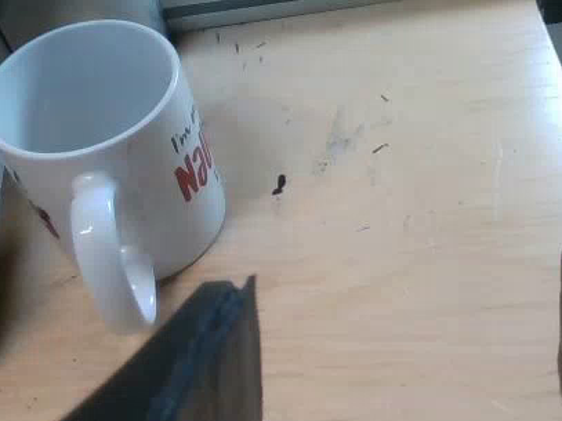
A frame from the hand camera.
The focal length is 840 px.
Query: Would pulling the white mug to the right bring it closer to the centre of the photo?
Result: yes
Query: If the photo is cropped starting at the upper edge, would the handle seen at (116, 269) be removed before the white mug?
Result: no
